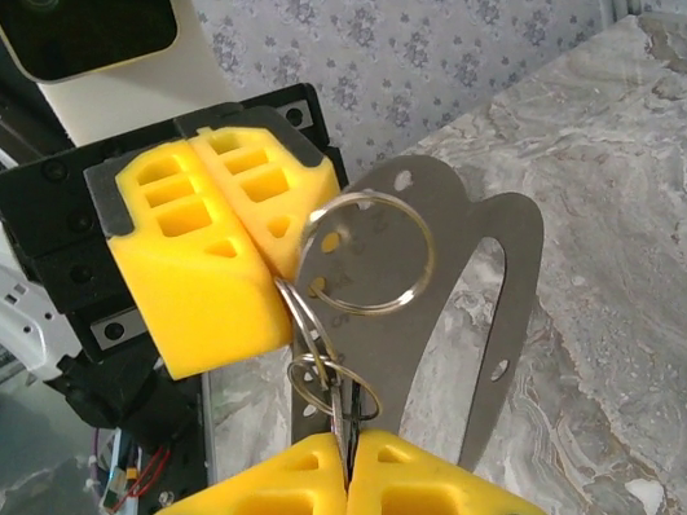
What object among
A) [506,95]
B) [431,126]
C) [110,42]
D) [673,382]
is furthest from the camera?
[431,126]

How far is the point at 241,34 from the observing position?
64.2 centimetres

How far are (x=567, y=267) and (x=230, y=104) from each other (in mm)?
380

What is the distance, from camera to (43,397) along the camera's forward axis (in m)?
0.69

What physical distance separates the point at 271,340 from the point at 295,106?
10.2cm

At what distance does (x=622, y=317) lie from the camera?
38.4 cm

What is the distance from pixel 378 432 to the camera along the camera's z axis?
0.09 metres

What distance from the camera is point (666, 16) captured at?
66.5cm

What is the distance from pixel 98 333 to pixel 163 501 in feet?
1.19

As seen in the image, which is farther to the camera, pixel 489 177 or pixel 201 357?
pixel 489 177

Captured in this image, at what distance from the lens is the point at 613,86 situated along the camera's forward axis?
1.984 ft

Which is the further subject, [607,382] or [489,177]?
[489,177]

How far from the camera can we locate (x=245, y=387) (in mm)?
522

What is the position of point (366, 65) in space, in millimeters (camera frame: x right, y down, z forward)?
(32, -266, 705)

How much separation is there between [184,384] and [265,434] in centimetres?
12.5

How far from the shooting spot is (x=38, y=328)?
399 millimetres

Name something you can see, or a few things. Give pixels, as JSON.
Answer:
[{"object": "flat steel tag", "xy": [507, 284]}, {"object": "keyring", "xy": [371, 309]}]

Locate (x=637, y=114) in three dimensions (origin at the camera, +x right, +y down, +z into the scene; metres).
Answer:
(0.318, -0.155, 0.548)
